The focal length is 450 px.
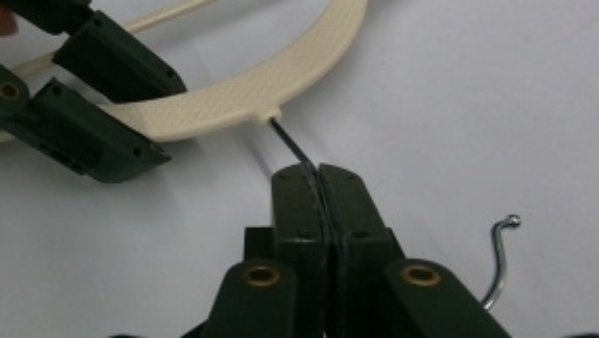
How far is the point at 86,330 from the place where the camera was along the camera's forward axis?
123mm

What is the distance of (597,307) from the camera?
13.3cm

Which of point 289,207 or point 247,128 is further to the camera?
point 247,128

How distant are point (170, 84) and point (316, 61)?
4.8 centimetres

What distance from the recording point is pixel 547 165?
0.511 ft

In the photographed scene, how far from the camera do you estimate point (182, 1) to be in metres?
0.184

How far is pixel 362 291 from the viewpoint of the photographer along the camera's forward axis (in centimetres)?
7.3

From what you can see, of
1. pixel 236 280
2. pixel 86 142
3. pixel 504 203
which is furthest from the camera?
pixel 504 203

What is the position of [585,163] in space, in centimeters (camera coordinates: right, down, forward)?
(9.5, -0.2, 15.7)

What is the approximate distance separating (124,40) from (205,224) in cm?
6.2

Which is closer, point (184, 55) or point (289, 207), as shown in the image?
point (289, 207)

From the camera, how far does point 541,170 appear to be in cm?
15.5

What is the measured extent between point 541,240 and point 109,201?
13.6 centimetres

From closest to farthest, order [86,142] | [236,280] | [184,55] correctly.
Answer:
[236,280], [86,142], [184,55]

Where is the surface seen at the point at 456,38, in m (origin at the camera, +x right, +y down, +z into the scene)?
(0.061, -0.051, 0.183)

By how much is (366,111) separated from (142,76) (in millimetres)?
77

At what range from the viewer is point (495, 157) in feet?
0.514

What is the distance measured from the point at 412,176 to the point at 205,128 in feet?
0.227

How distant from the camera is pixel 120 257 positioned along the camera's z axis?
13.4 centimetres

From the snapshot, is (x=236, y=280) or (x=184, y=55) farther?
(x=184, y=55)

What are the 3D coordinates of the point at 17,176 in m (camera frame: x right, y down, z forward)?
(-0.095, 0.002, 0.145)

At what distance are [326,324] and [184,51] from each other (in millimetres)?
132

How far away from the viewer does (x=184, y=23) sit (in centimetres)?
18.3
